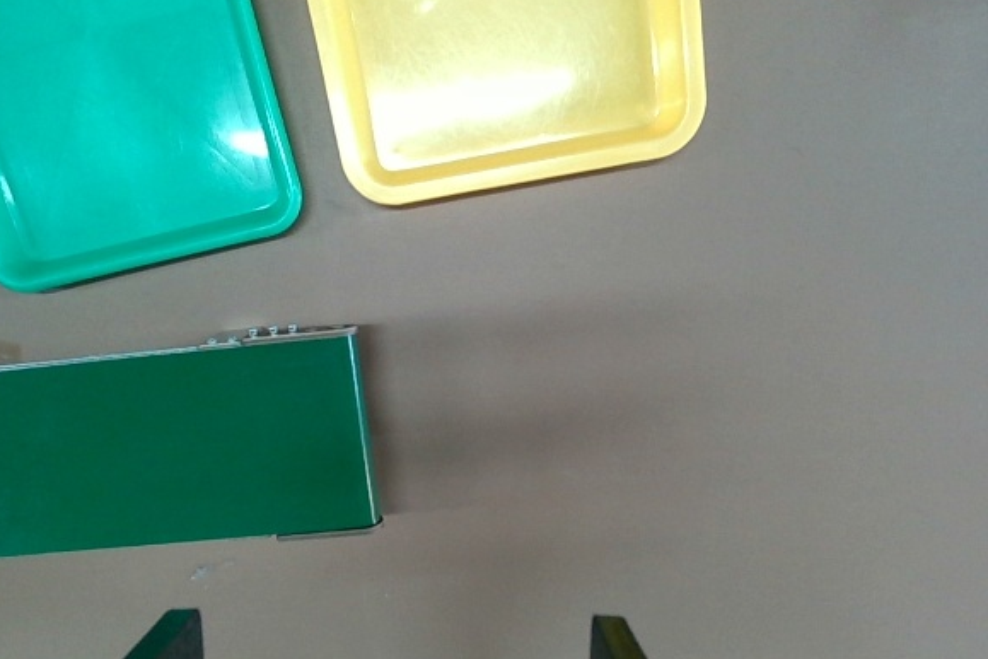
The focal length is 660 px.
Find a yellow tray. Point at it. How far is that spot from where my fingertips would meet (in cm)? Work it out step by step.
Where the fingertips would meet: at (402, 630), depth ≈ 16.4 cm
Yellow tray: at (470, 84), depth ≈ 48.9 cm
Forward = object depth - fingertip depth = 48.9 - 16.4 = 32.5 cm
Right of the fingertips ≈ 2.8 cm
Down from the fingertips ≈ -28.7 cm
Total distance = sqrt(forward^2 + right^2 + down^2) = sqrt(32.5^2 + 2.8^2 + (-28.7)^2) = 43.4 cm
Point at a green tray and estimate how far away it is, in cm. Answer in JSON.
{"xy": [103, 110], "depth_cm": 49.6}
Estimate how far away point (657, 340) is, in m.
0.54
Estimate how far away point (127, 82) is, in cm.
49.0
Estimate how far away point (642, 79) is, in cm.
48.7
